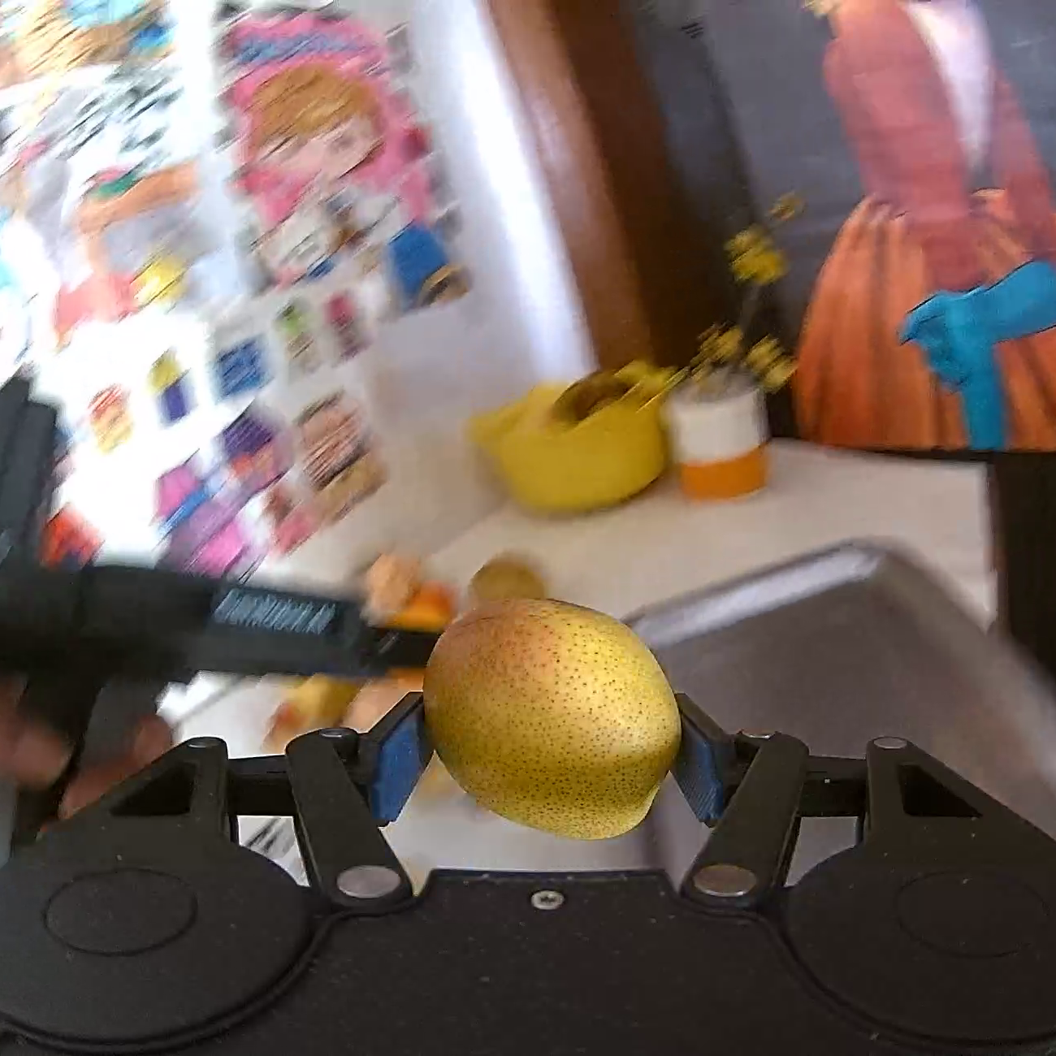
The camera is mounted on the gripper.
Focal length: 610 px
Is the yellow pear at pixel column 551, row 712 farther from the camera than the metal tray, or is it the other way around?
The metal tray
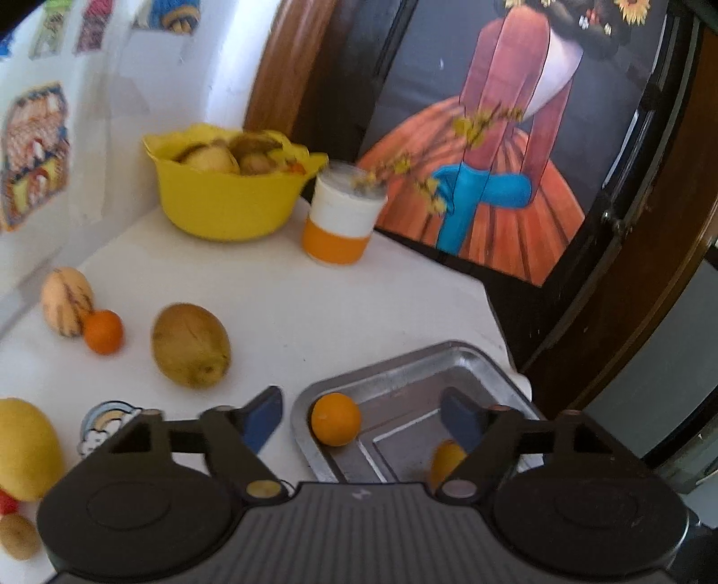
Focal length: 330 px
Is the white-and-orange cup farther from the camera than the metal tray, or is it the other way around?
The white-and-orange cup
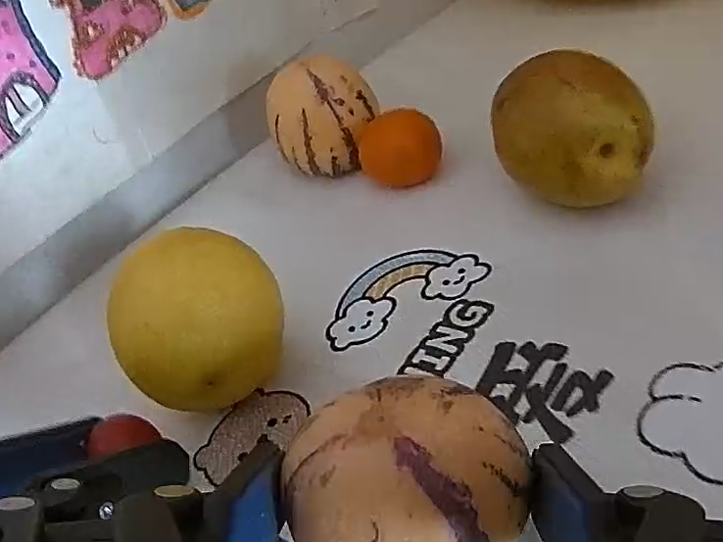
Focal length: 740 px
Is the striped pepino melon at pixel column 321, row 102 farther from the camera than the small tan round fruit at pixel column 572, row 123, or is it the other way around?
The striped pepino melon
